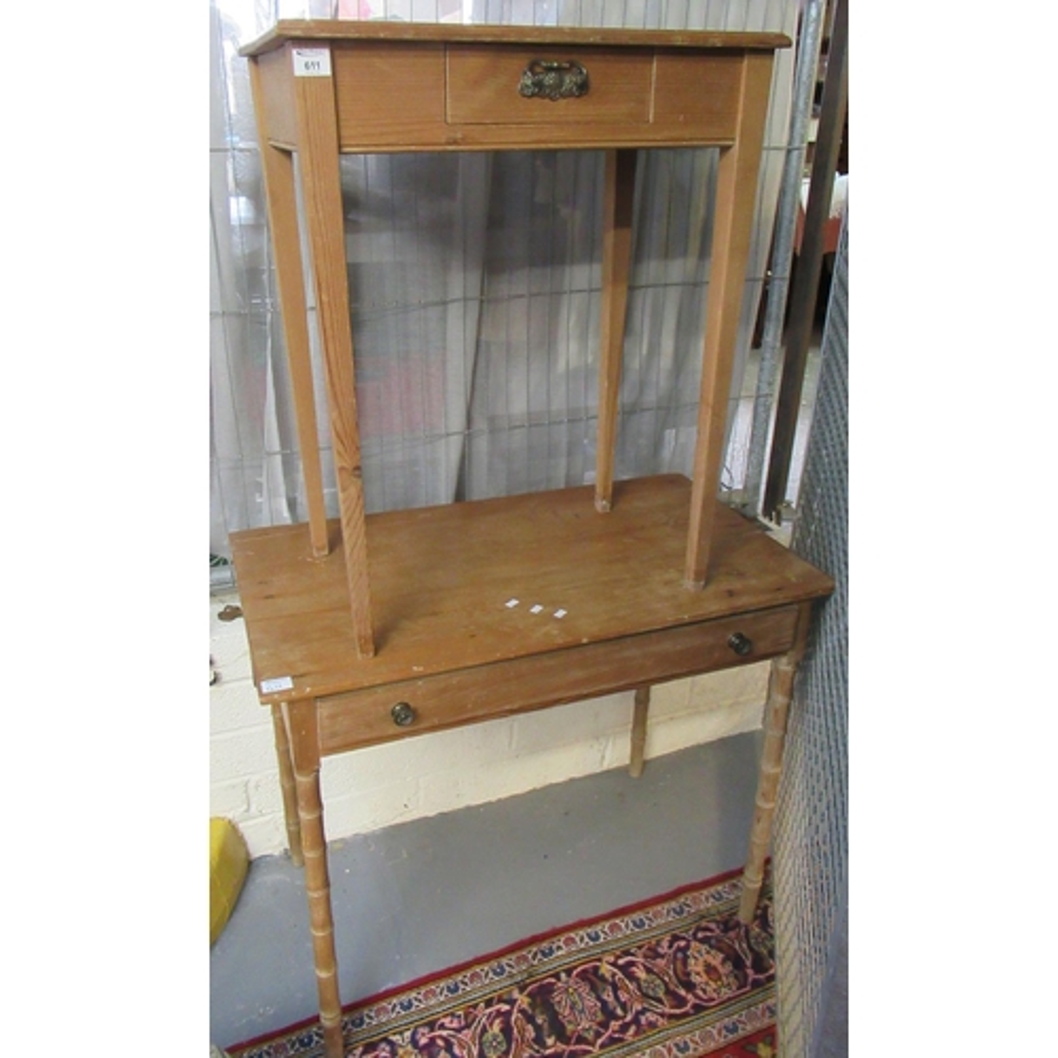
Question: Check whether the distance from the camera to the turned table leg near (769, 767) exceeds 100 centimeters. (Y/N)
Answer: Y.

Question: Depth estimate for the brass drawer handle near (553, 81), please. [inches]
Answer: 78.4 inches.

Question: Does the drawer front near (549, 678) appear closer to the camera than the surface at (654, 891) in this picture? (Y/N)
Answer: Y.

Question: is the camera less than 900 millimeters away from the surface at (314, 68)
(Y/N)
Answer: N.

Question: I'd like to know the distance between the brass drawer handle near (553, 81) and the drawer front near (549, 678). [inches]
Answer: 36.3 inches.

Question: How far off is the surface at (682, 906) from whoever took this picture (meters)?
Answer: 2.779 meters.

